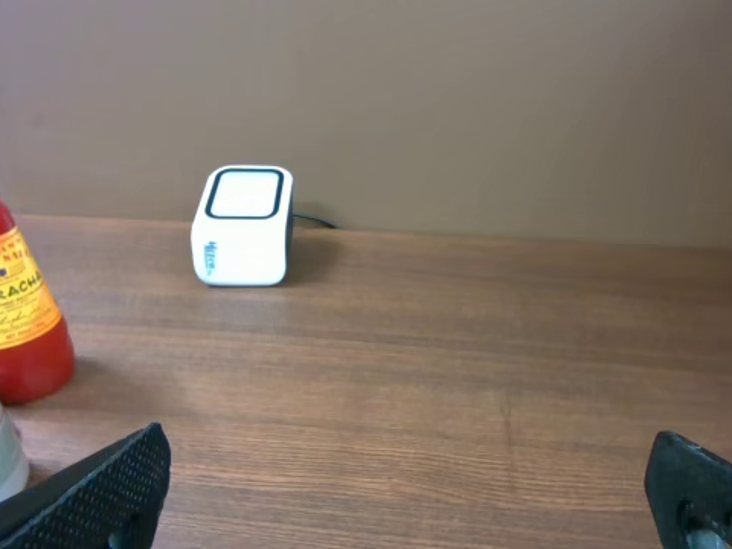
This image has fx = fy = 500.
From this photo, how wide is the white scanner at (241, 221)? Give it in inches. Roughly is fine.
roughly 4 in
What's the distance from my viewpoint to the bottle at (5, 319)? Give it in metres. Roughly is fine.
roughly 0.31 m
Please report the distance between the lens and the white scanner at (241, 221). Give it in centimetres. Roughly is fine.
roughly 48 cm
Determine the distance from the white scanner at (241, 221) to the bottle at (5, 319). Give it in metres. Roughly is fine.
roughly 0.21 m
